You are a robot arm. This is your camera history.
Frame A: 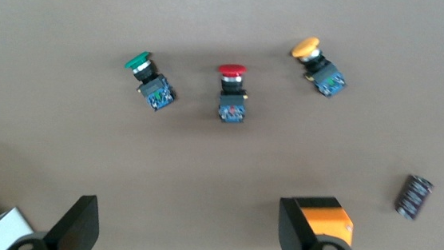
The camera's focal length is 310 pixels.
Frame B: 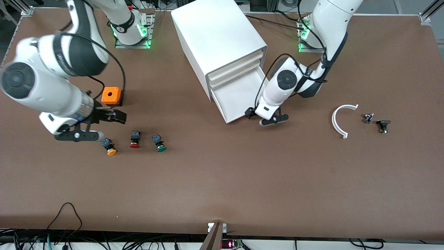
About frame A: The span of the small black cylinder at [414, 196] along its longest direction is 0.065 m.
